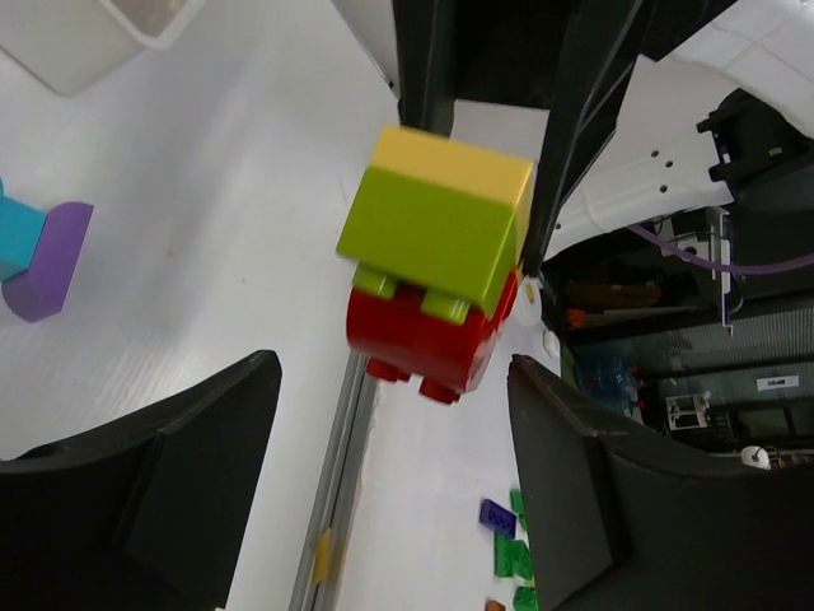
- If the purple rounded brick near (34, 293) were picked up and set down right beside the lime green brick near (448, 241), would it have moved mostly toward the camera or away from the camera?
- toward the camera
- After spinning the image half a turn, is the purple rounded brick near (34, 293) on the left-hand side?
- no
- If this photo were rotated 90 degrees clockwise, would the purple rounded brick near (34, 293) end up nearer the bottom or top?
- top
